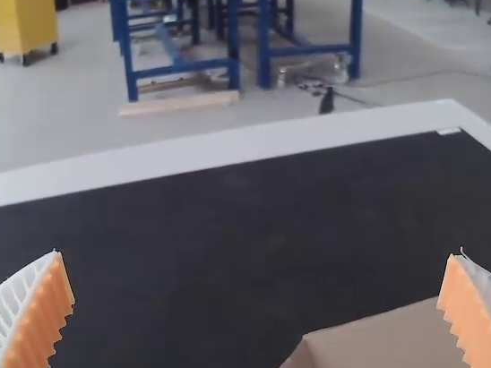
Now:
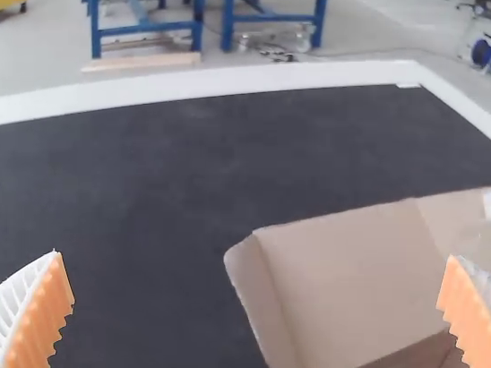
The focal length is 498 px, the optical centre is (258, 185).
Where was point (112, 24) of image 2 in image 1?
[146, 65]
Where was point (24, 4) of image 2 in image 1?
[55, 44]
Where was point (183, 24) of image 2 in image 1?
[218, 62]
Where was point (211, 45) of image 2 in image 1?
[248, 81]
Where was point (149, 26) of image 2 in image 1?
[184, 65]
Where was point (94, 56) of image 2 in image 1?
[131, 99]
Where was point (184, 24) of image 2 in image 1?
[219, 62]
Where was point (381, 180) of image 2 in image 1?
[424, 245]
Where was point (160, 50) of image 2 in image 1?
[198, 90]
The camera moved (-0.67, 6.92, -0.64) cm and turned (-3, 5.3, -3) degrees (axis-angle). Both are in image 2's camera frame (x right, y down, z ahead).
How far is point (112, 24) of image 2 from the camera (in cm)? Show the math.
Match in image 1: (146, 65)
Lens distortion: too large to triangulate
Estimated depth ~ 349.1 cm
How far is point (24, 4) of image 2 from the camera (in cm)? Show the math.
Match in image 1: (55, 44)
Lens distortion: too large to triangulate
Estimated depth ~ 411.6 cm
